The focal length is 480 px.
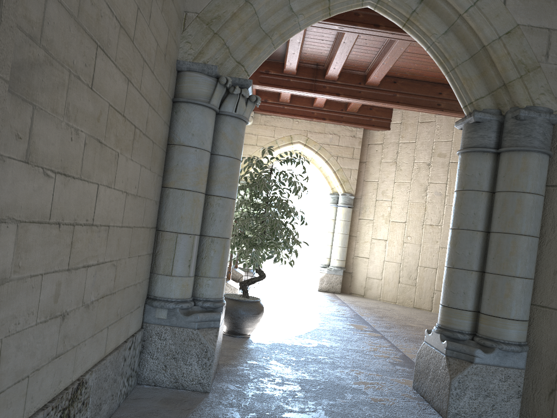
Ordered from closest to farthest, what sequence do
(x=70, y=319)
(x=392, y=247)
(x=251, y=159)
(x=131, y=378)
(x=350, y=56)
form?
(x=70, y=319)
(x=131, y=378)
(x=251, y=159)
(x=350, y=56)
(x=392, y=247)

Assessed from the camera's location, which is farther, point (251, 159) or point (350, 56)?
point (350, 56)

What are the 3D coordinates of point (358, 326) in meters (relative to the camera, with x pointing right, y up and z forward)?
(0.88, -1.05, 5.32)

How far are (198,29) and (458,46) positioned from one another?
1.50 metres

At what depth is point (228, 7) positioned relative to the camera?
2602 mm

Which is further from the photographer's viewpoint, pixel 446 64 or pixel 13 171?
pixel 446 64

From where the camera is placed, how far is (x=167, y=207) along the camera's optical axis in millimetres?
2559

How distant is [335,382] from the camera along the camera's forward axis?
3.06 meters

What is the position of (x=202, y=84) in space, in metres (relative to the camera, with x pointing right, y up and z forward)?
(-0.41, 0.79, 2.58)

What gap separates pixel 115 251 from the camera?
191 centimetres

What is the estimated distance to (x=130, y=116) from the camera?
188cm

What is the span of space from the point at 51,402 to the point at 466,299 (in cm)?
222

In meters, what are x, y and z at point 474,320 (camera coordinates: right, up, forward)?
(1.13, -0.51, 2.78)

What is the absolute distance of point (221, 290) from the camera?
2.80 m

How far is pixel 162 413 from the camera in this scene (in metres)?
2.21

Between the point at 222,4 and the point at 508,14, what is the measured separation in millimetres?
1577

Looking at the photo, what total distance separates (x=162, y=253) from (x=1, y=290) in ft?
4.83

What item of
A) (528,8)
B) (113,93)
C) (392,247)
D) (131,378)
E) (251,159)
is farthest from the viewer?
(392,247)

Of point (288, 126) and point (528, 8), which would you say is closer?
point (528, 8)

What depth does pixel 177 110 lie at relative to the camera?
2572mm

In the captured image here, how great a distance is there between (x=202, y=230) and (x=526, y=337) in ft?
6.39

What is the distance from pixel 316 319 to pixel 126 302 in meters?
3.49

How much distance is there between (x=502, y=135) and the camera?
2.76m
